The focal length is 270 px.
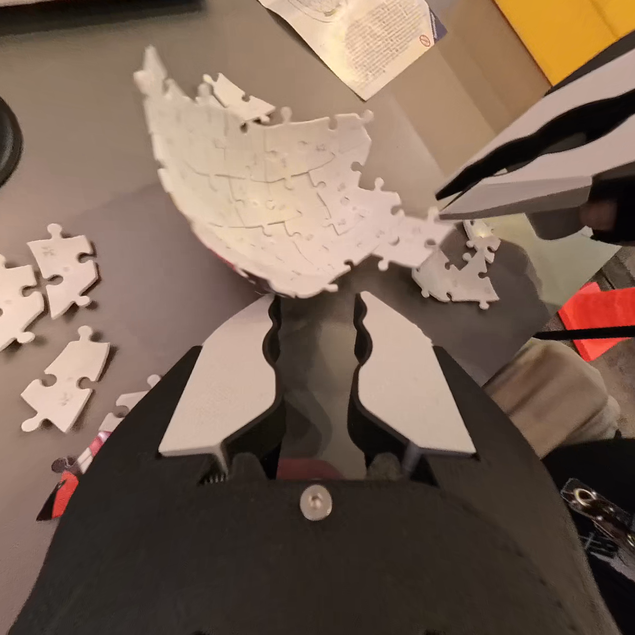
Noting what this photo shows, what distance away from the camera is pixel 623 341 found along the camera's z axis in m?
1.291

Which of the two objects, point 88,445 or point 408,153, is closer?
point 88,445

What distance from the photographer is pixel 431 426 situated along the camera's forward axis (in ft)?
0.217

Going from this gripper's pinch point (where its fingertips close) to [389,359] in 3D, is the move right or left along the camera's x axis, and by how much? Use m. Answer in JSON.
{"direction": "right", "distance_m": 0.023}

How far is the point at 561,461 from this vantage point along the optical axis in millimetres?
169

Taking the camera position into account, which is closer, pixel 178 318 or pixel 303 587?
pixel 303 587

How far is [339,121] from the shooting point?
146 mm

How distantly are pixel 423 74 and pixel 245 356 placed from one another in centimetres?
29.6

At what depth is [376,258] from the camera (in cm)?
18.1

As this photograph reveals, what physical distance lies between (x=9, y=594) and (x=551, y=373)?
32.6 centimetres

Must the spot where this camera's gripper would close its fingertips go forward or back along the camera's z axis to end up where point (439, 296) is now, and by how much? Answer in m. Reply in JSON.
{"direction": "forward", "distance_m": 0.039}

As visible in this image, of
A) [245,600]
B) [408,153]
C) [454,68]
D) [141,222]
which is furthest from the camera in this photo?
[454,68]

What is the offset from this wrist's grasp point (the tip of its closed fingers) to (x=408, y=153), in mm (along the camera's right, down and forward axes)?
(72, -120, 68)

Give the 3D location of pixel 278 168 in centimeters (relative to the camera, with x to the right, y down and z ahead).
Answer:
(-2.2, -8.2, 14.7)

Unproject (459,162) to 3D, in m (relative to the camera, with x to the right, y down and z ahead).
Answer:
(0.119, -0.130, 0.224)

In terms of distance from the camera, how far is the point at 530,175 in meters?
0.128

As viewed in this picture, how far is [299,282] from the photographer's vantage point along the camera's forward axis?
4.74 inches

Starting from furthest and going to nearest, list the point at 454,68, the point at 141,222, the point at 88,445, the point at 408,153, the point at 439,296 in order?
the point at 454,68, the point at 408,153, the point at 439,296, the point at 141,222, the point at 88,445

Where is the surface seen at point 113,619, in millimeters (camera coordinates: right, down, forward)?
(-28, 42, 37)

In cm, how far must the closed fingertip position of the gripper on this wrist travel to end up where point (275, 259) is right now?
3.0

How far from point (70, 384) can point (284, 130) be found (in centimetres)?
16.2

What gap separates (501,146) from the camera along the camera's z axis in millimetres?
145

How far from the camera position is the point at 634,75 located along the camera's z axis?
0.119 m

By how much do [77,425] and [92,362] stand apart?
2.8 cm

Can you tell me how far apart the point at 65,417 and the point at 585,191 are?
24.9 cm

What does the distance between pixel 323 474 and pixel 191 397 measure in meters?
0.100

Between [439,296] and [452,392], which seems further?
[439,296]
